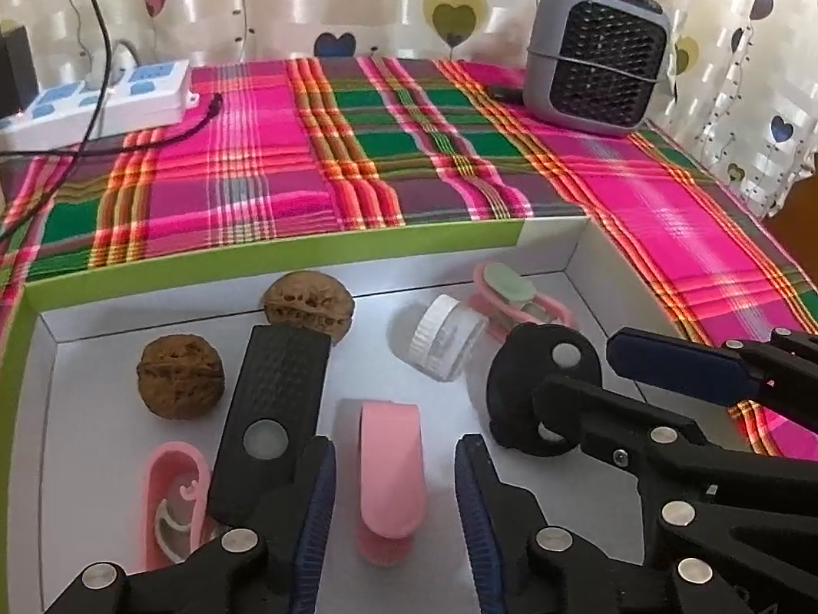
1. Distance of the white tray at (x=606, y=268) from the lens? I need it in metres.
0.192 metres
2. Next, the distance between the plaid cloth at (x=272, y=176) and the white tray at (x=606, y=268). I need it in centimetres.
18.0 centimetres
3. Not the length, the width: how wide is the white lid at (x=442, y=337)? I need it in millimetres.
22 millimetres
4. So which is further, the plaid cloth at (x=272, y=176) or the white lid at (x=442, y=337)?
the plaid cloth
